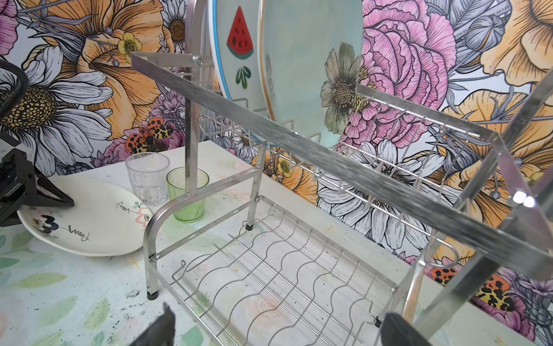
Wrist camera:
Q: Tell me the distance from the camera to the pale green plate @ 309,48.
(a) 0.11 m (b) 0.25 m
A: (b) 0.25 m
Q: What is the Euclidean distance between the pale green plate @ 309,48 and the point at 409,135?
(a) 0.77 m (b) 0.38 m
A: (b) 0.38 m
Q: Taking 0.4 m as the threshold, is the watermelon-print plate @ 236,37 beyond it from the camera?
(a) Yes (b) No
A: (b) No
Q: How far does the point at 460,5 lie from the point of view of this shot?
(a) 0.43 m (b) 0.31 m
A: (a) 0.43 m
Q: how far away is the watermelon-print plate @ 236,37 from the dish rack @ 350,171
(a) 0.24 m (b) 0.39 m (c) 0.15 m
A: (c) 0.15 m
